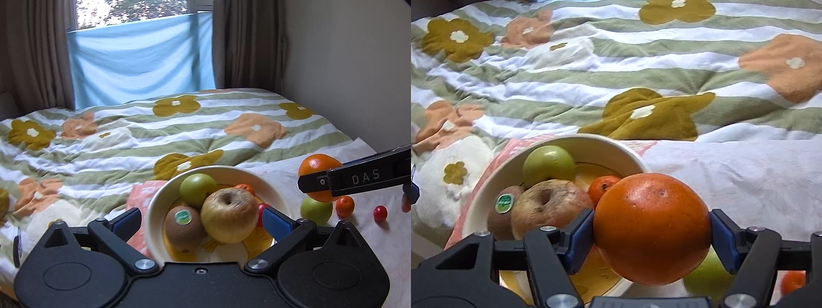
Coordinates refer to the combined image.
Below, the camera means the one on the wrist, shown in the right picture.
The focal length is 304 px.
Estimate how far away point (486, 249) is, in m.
0.077
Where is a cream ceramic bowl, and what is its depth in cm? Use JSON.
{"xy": [606, 147], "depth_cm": 30.7}
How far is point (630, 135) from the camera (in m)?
0.605
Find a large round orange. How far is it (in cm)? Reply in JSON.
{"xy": [652, 228], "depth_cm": 11.6}
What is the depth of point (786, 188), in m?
0.271
